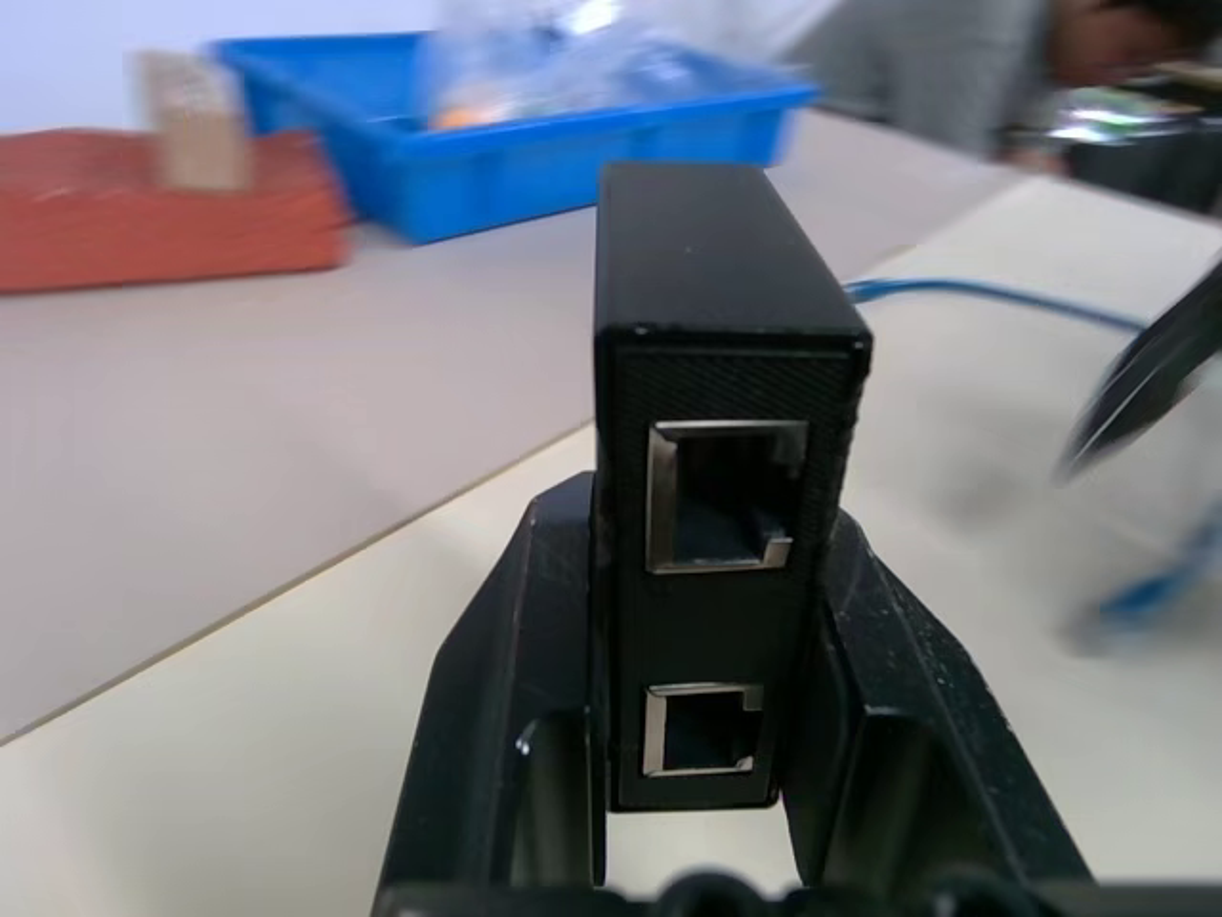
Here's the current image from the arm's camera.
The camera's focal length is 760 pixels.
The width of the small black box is 20 millimeters.
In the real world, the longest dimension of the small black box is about 68 millimeters.
